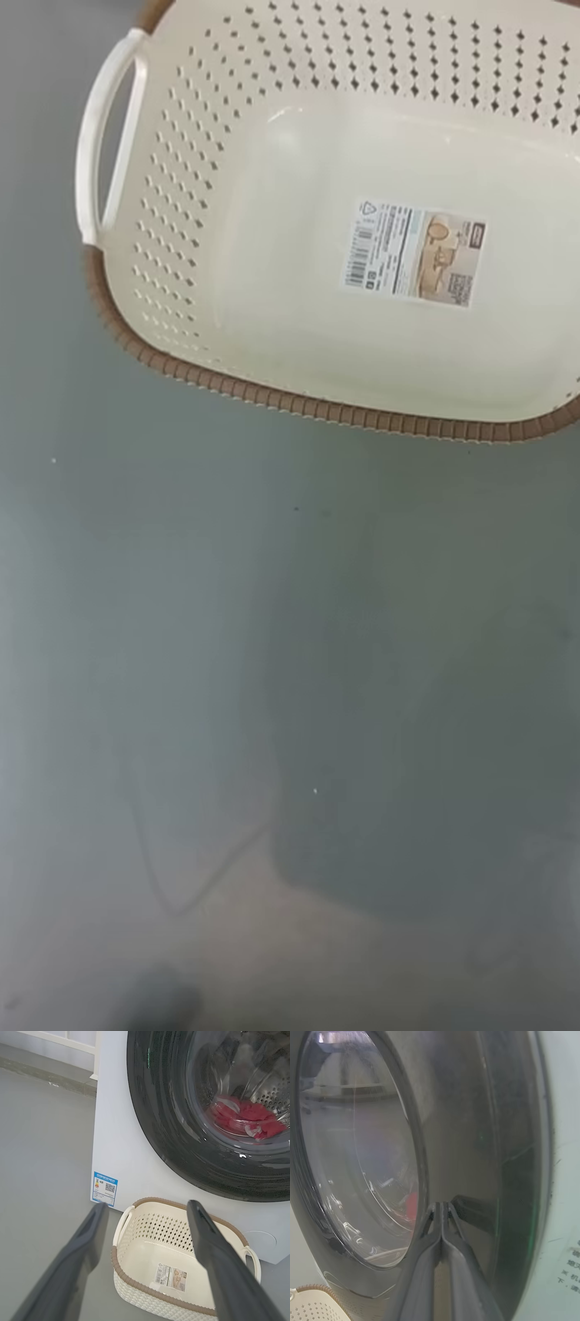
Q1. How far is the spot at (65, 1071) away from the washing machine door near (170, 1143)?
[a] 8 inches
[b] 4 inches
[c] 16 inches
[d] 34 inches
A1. d

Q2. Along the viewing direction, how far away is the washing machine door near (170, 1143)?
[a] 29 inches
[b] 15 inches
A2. b

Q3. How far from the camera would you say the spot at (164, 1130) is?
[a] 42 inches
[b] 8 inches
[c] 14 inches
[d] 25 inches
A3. c

